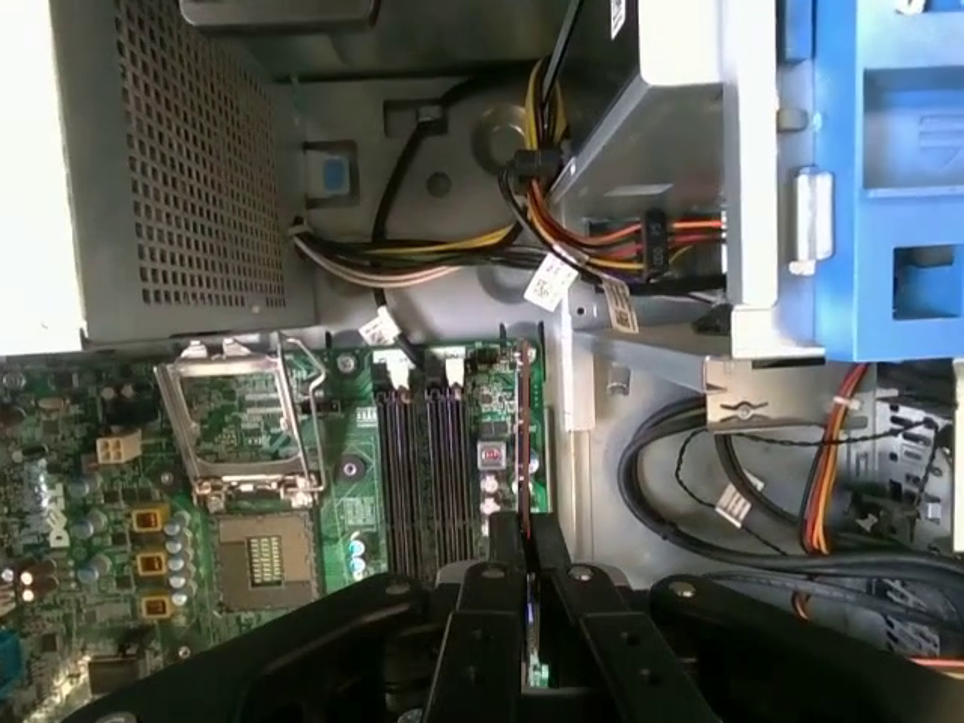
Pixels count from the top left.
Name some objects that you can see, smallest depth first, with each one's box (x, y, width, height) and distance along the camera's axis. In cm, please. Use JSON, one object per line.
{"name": "black cable", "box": [535, 0, 52, 117], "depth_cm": 18.4}
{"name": "black cable", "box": [532, 62, 24, 87], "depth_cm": 19.8}
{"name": "colorful wire bundle", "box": [801, 365, 68, 189], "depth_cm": 20.2}
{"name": "black cable", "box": [618, 419, 346, 170], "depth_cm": 21.0}
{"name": "black cable", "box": [625, 274, 101, 23], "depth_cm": 22.5}
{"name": "black cable", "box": [714, 434, 83, 93], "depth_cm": 23.2}
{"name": "black cable", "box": [702, 571, 262, 66], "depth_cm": 23.4}
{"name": "black cable", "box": [372, 288, 53, 84], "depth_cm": 23.4}
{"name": "black cable", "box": [372, 71, 152, 170], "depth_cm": 23.9}
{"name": "green computer motherboard", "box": [0, 342, 521, 381], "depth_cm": 24.4}
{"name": "black cable", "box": [646, 396, 59, 30], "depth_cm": 24.9}

